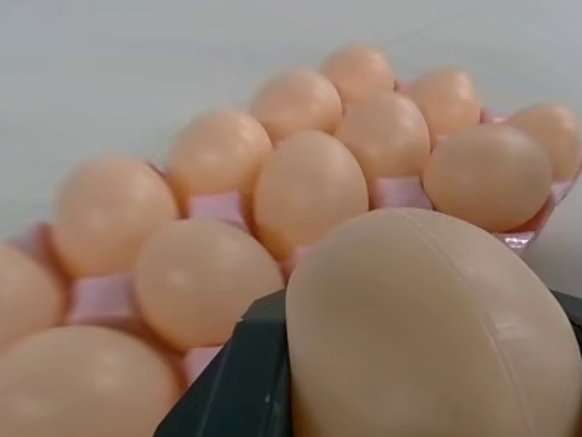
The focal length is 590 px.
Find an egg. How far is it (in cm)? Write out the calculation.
Pixel: (486, 177)
Edge pixels: (434, 152), (547, 196)
Apparent size = sqrt((547 - 434)^2 + (196 - 152)^2) = 121 px
Actual size ≈ 4.3 cm
Depth = focal length * actual size / apparent size = 590 * 4.3 / 121 = 21.0 cm
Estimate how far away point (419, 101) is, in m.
0.26
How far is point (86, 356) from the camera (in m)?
0.14
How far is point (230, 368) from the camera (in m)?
0.07
